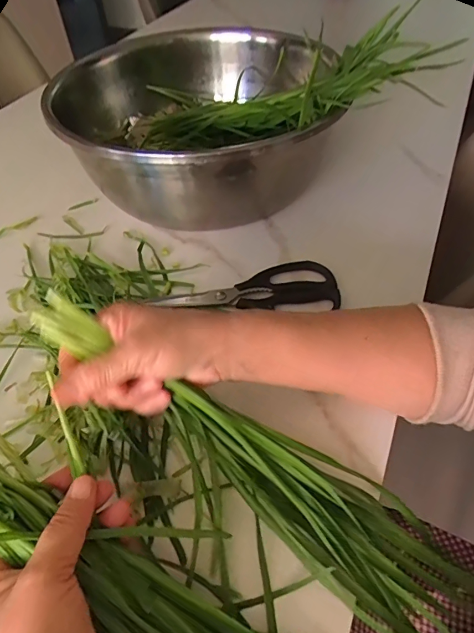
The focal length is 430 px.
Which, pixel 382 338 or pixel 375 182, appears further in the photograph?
pixel 375 182

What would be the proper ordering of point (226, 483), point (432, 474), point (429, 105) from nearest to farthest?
point (226, 483) → point (429, 105) → point (432, 474)

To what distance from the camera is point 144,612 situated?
24.0cm

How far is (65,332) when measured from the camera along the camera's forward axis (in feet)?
0.942

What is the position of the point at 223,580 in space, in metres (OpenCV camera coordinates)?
(-0.009, 0.174, 0.282)

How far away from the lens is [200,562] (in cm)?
29.4

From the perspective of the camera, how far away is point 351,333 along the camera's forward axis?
322 millimetres

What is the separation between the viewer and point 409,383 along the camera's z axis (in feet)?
1.073

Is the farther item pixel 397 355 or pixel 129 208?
pixel 129 208

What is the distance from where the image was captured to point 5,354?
1.365 ft

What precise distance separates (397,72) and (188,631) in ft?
1.658

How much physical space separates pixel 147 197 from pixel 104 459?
302mm

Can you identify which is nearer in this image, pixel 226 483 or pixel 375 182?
pixel 226 483

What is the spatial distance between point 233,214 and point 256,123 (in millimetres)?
120

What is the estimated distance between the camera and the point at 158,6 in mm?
1147

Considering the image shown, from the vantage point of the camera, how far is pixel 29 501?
25.5cm

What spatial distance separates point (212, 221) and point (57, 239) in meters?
0.190

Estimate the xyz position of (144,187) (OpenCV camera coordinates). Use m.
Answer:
(-0.105, -0.147, 0.487)

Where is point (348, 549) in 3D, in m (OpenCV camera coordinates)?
(0.075, 0.156, 0.287)

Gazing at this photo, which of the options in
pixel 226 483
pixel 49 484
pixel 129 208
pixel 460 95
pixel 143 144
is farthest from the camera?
pixel 143 144

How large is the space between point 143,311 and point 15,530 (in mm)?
149

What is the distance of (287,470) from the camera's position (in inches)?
12.09

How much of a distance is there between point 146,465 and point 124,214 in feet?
1.077
